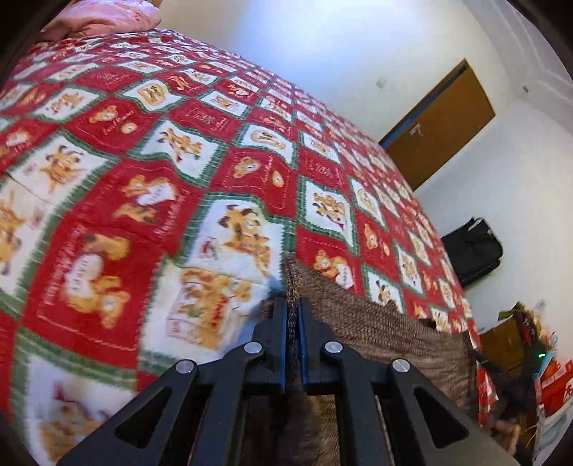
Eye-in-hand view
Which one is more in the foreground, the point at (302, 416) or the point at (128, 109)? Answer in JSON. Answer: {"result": "point at (302, 416)"}
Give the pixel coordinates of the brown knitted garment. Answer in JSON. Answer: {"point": [376, 322]}
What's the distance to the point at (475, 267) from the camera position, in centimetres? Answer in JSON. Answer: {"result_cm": 131.6}
